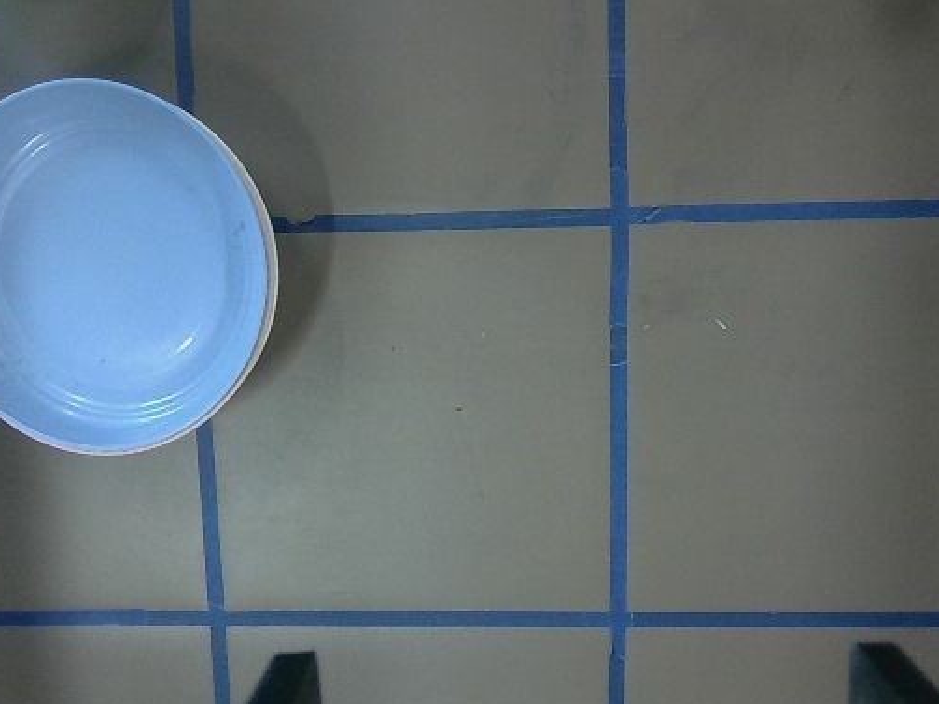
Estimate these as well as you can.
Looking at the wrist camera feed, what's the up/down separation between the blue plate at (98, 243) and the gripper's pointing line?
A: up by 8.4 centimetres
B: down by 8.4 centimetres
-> A: up by 8.4 centimetres
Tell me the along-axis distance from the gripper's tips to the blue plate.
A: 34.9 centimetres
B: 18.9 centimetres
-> A: 34.9 centimetres
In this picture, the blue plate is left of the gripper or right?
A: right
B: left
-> B: left
